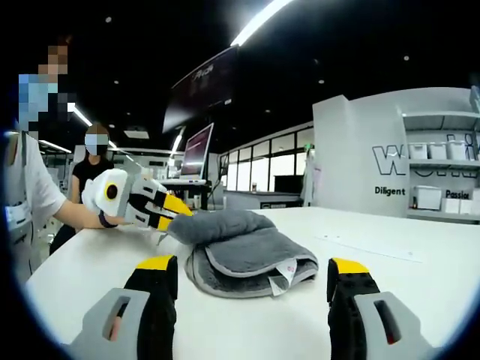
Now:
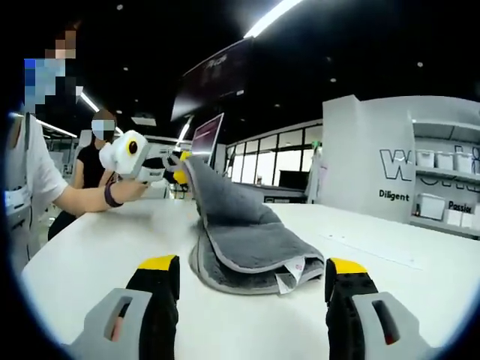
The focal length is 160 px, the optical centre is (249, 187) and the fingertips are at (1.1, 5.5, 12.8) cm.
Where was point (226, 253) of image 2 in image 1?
[219, 260]
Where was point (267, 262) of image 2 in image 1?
[259, 265]
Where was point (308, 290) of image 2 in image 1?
[302, 291]
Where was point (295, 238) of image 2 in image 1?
[287, 241]
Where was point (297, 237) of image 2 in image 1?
[290, 240]
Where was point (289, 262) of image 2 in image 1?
[281, 264]
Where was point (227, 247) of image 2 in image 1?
[220, 254]
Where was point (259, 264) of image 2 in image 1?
[251, 268]
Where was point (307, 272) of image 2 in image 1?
[300, 273]
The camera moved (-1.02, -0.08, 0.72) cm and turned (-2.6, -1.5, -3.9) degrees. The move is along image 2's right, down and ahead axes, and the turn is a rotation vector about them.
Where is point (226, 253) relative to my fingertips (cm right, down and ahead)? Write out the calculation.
Match in image 1: (219, 260)
Lens distortion: small
With the camera's turn undone = (219, 260) rotated by (2.6, 1.5, 3.9) degrees = (219, 249)
Shift in x = 219 - 226 = -7 px, too small to triangulate
Depth by eye ~ 18.0 cm
Right of the camera ~ -2.8 cm
Down from the camera ~ 8.0 cm
Offset = (right, down, depth) - fingertips = (-2.8, 8.0, 18.0) - (1.1, 5.5, 12.8) = (-3.9, 2.5, 5.2) cm
Is that point where the fingertips would close? no
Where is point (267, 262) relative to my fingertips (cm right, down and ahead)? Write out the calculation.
Match in image 1: (259, 265)
Lens distortion: small
With the camera's turn undone = (259, 265) rotated by (2.6, 1.5, 3.9) degrees = (258, 257)
Shift in x = 258 - 267 = -9 px, too small to triangulate
Depth by eye ~ 16.3 cm
Right of the camera ~ 1.9 cm
Down from the camera ~ 8.2 cm
Offset = (right, down, depth) - fingertips = (1.9, 8.2, 16.3) - (1.1, 5.5, 12.8) = (0.8, 2.7, 3.5) cm
Is that point where the fingertips would close? no
